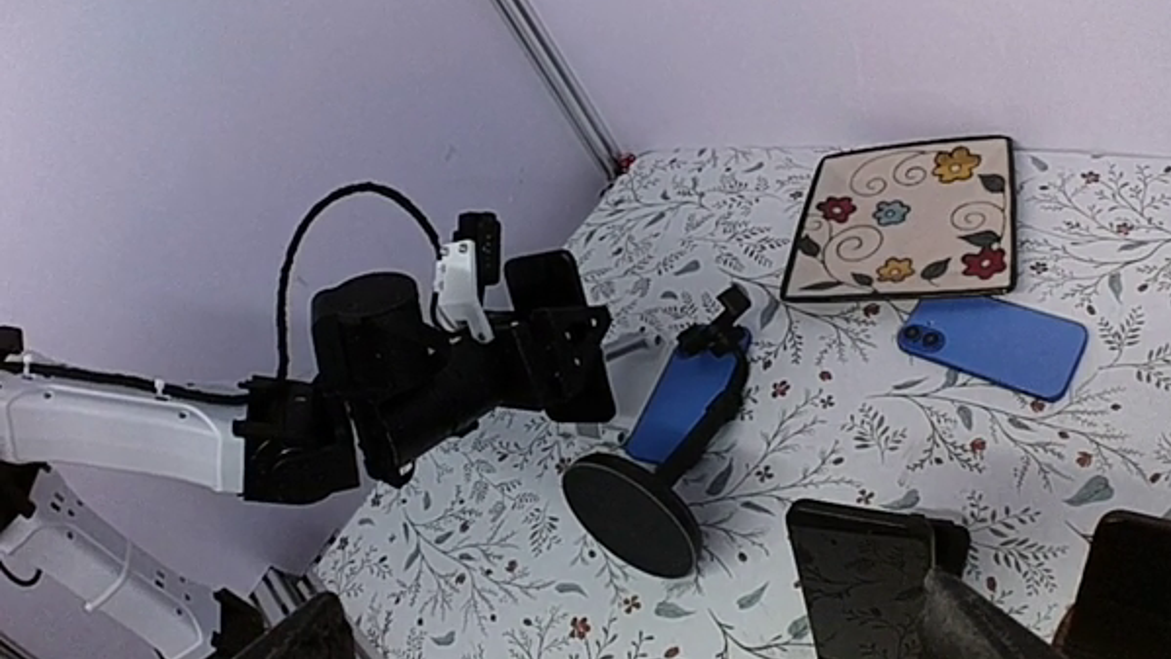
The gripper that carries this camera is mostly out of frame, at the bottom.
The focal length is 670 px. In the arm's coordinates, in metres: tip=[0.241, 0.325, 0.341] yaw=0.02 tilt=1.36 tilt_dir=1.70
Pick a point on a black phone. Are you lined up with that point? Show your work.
Black phone: pixel (863, 560)
Spot straight below the gripper: below the picture
Error right in the picture ≈ 0.014 m
Error up in the picture ≈ 0.097 m
Picture right, in the arm's axes = (cos(yaw), sin(yaw)) = (cos(0.02), sin(0.02)) = (1.000, 0.020)
Picture up, in the arm's axes = (-sin(yaw), cos(yaw)) = (-0.020, 1.000)
Move = error right × picture right + error up × picture up = 0.014 × (1.000, 0.020) + 0.097 × (-0.020, 1.000) = (0.012, 0.097) m
New position = tip + move = (0.241, 0.325) + (0.012, 0.097) = (0.253, 0.422) m
Length of the move = √(0.012² + 0.097²) = 0.098 m
Lined up (within 0.02 m)? 0.098 ≥ 0.02, so no
